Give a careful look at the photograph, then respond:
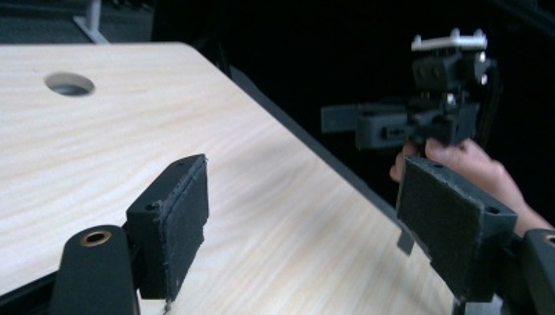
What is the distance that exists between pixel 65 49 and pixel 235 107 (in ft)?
0.800

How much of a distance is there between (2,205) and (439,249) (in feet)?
0.999

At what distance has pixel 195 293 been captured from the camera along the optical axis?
253mm

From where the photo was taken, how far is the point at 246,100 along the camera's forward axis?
517 mm

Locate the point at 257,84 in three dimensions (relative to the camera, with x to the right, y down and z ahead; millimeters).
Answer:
(-105, -381, 1573)

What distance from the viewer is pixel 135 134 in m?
0.349

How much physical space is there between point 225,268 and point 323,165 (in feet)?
0.819

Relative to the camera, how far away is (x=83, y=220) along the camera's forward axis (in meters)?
0.254

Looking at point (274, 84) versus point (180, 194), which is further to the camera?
point (274, 84)

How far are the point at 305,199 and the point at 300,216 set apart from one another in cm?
3.2

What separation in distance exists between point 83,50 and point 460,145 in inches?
19.05

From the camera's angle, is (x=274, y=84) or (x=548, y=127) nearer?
(x=548, y=127)

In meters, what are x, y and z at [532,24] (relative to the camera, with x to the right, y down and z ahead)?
(0.784, -0.411, 0.915)

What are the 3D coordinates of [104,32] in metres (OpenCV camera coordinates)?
(-1.007, -0.727, 1.726)

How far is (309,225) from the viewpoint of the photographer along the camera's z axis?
36.9 cm

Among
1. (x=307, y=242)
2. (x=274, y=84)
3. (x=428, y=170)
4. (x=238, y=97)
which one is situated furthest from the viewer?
(x=274, y=84)

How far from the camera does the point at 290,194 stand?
396 mm

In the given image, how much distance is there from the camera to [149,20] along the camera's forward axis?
6.844ft

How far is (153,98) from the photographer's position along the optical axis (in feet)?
1.343

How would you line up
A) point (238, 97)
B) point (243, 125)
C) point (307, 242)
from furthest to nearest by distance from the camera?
point (238, 97) → point (243, 125) → point (307, 242)

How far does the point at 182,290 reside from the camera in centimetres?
25.0

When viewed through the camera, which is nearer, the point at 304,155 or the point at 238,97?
the point at 304,155

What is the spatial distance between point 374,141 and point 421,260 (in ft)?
0.902
